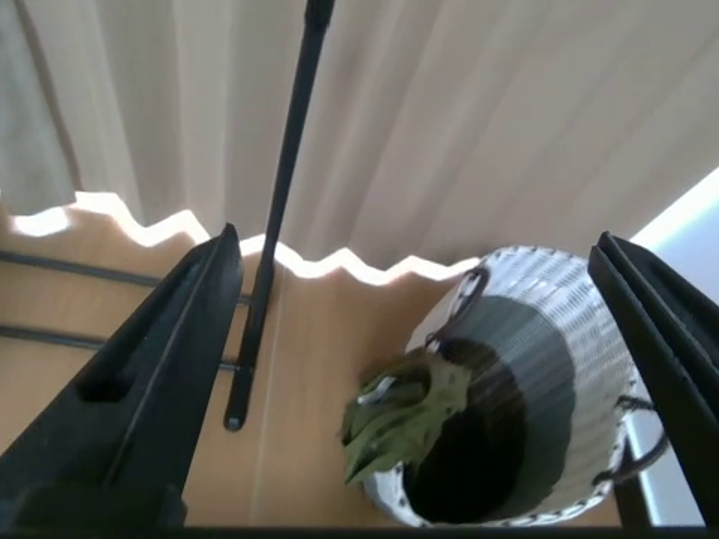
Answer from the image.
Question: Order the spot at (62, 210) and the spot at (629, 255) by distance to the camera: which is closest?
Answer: spot at (629, 255)

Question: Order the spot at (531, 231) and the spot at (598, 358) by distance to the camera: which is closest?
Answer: spot at (598, 358)

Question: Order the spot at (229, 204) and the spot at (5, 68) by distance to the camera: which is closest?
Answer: spot at (5, 68)

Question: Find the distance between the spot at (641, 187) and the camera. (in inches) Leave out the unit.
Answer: 40.7

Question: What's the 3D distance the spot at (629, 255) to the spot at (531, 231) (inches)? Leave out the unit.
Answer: 40.2

